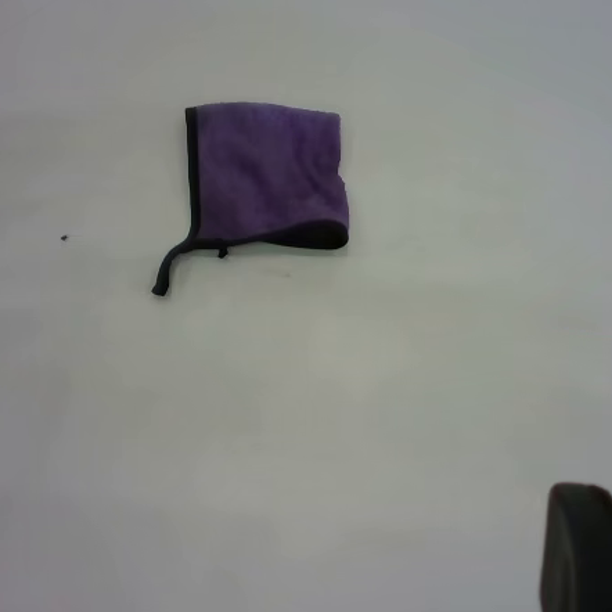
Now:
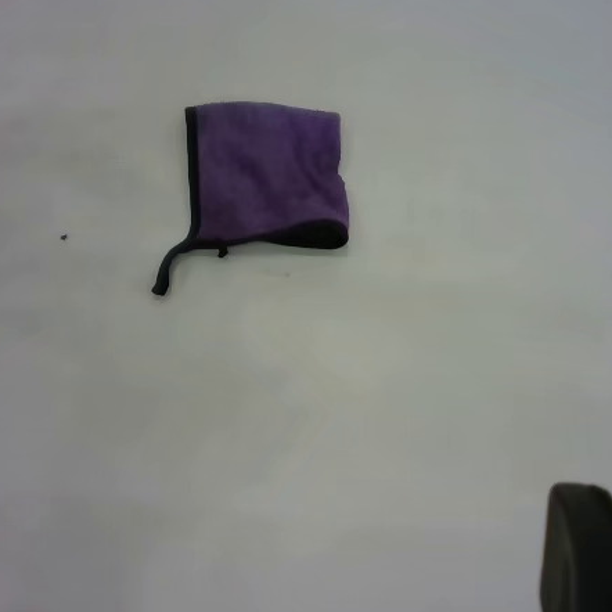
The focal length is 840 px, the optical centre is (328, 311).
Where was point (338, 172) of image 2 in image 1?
[338, 172]
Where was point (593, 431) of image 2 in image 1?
[593, 431]
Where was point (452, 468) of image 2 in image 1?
[452, 469]
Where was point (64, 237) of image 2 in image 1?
[64, 238]
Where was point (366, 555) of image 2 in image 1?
[366, 556]
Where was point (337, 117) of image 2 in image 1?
[337, 117]
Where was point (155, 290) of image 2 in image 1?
[155, 290]
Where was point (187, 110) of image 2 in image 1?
[187, 110]
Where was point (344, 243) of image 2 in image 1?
[344, 243]
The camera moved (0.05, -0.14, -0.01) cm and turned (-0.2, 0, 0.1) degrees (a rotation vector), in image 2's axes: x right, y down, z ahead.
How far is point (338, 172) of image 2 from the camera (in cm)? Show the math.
Same point in image 1: (338, 172)
Lens distortion: small
Without the rotation = (338, 172) rotated by (0.2, 0, -0.1) degrees = (338, 169)
Shift in y = 169 - 172 = -3 px, too small to triangulate
Depth by eye ≈ 59.8 cm
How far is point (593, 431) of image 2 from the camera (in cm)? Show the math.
Same point in image 1: (593, 431)
Lens distortion: small
Without the rotation = (593, 431) rotated by (0.2, 0, -0.1) degrees = (593, 428)
Shift in y = 428 - 431 = -3 px, too small to triangulate
Depth by eye ≈ 50.7 cm
